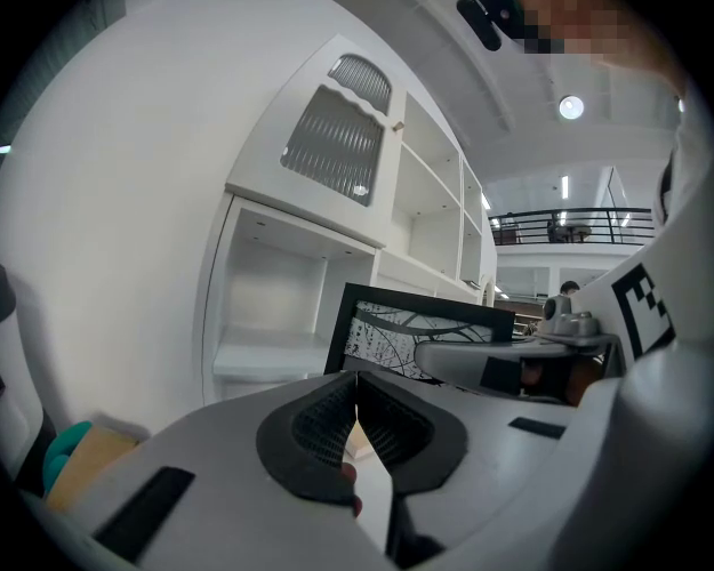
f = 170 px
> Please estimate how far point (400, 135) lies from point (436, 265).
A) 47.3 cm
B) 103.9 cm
A
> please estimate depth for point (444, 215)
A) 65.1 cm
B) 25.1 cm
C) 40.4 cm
A
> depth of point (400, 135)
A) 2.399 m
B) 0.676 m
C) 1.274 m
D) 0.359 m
D
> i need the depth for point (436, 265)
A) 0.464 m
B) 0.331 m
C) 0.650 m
C
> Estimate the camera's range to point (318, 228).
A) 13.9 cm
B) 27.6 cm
B
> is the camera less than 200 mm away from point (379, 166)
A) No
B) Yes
A
